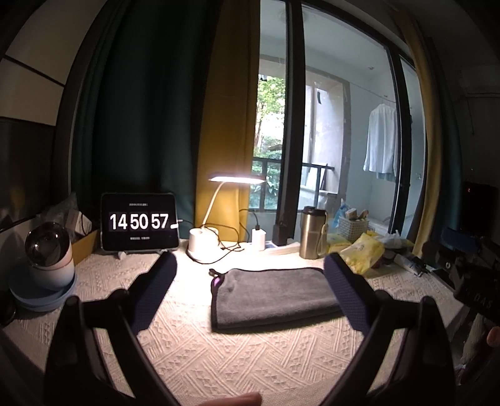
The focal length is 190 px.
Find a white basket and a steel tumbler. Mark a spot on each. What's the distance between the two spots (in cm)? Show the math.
White basket: pixel (351, 229), depth ≈ 62.2 cm
Steel tumbler: pixel (312, 233), depth ≈ 56.2 cm
Gap in the image plane ≈ 17.8 cm
Depth gap = 62.2 - 56.2 = 6.0 cm
Total distance = √(gap in the image plane² + depth gap²) = √(17.8² + 6.0²) = 18.8 cm
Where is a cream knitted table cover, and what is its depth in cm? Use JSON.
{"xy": [218, 358], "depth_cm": 21.0}
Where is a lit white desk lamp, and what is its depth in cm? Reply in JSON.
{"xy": [203, 240], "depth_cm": 54.5}
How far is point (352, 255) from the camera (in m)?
0.468
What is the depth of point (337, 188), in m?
2.324
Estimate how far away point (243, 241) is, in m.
0.659
